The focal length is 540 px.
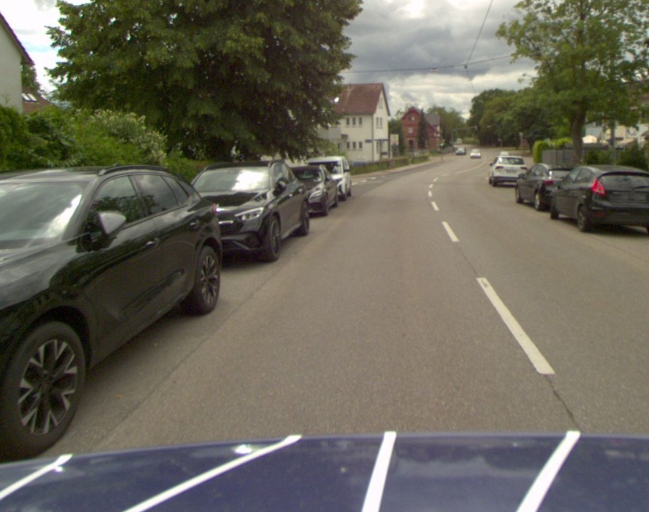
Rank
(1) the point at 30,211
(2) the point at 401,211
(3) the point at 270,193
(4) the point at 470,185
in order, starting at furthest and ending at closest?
(4) the point at 470,185, (2) the point at 401,211, (3) the point at 270,193, (1) the point at 30,211

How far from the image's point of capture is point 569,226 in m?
13.3

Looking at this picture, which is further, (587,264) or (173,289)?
(587,264)

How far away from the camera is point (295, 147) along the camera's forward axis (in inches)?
822

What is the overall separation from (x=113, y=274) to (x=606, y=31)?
94.2ft

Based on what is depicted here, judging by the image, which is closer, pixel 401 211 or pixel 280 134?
pixel 401 211

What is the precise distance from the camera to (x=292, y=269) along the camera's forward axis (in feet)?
29.2

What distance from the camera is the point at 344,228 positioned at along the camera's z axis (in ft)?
42.6

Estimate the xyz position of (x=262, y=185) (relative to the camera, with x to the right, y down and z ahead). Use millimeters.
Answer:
(-1122, -1379, 10536)

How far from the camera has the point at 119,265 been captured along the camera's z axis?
4175 mm

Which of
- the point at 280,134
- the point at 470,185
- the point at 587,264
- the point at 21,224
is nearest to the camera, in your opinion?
the point at 21,224

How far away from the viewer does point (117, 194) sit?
15.6ft

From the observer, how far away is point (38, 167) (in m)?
10.1

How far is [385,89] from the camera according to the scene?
7163 cm

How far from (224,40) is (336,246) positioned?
424 inches

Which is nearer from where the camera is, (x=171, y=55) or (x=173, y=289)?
(x=173, y=289)

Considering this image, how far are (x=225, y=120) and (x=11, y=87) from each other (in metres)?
12.2

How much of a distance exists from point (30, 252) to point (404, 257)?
561cm

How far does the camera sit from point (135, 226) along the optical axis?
15.6ft

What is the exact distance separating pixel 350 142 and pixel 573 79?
151ft

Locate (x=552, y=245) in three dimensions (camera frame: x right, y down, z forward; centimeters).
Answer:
(450, -20, 1026)

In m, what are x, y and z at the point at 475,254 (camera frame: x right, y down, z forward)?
(2.66, -0.02, 9.26)

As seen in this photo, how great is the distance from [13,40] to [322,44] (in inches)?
581
